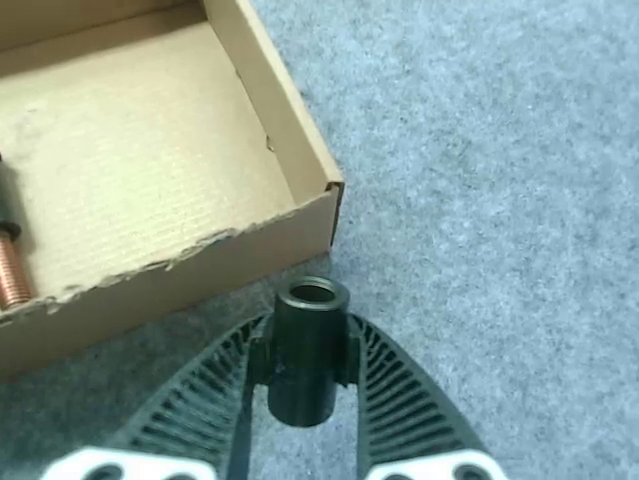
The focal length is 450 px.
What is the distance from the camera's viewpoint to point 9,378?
15.0 centimetres

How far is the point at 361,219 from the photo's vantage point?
18.3cm

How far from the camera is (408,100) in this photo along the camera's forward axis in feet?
0.687

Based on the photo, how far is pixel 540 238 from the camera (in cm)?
18.4

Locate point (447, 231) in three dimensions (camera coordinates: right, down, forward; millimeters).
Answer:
(47, -4, 183)

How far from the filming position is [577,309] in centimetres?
17.3

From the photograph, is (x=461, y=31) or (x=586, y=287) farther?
(x=461, y=31)

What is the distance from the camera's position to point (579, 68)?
0.223 metres

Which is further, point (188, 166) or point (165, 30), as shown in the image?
point (165, 30)

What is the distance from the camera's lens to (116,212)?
0.176 meters

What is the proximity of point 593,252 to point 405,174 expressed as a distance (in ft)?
0.269

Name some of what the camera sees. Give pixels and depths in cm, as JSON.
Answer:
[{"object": "sleeve", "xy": [305, 371], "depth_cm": 11.6}, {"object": "box", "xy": [275, 111], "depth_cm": 16.3}]

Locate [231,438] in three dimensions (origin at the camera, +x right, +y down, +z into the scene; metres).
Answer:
(-0.018, 0.036, 0.081)

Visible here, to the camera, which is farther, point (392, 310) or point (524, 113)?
point (524, 113)

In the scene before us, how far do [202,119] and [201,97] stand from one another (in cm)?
1.2

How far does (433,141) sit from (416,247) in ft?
0.172

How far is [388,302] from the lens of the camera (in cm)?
17.0

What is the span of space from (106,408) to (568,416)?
15.7 centimetres
